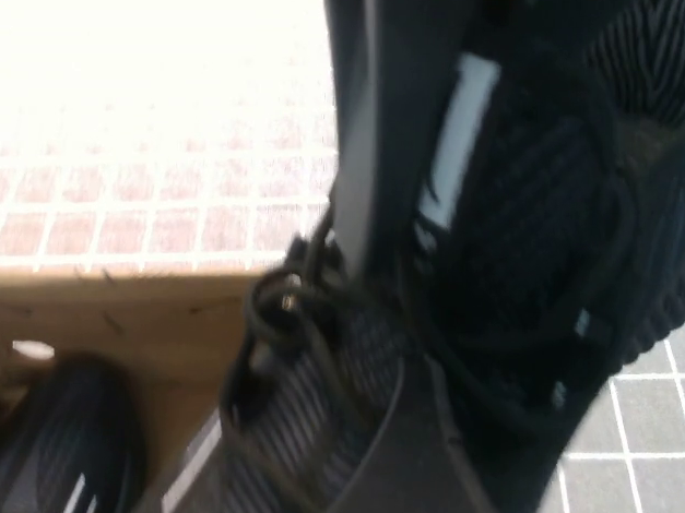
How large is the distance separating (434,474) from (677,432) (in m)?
0.368

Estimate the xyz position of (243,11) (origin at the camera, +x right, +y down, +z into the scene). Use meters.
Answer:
(-0.094, -0.233, 0.638)

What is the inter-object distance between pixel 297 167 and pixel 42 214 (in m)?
0.204

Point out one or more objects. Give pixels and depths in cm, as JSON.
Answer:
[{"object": "tablecloth", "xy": [158, 102], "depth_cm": 58.2}]

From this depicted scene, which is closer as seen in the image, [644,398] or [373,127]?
[373,127]

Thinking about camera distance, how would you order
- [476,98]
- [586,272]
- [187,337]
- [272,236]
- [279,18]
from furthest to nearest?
[279,18]
[272,236]
[187,337]
[586,272]
[476,98]

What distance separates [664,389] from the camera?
0.400m

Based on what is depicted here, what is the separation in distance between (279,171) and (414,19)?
44.0 centimetres

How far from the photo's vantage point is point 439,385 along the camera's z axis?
0.099 m

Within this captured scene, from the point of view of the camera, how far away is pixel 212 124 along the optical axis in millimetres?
561

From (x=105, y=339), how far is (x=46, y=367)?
0.056 metres

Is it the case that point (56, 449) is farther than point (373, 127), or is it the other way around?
point (56, 449)

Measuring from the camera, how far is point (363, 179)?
0.112 meters

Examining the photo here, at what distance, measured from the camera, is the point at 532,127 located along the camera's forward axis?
11.2 cm

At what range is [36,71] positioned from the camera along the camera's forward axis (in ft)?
2.035

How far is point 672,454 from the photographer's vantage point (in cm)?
37.9

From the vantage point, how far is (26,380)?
1.314 ft

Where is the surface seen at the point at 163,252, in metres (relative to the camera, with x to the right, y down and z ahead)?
(-0.133, -0.003, 0.494)
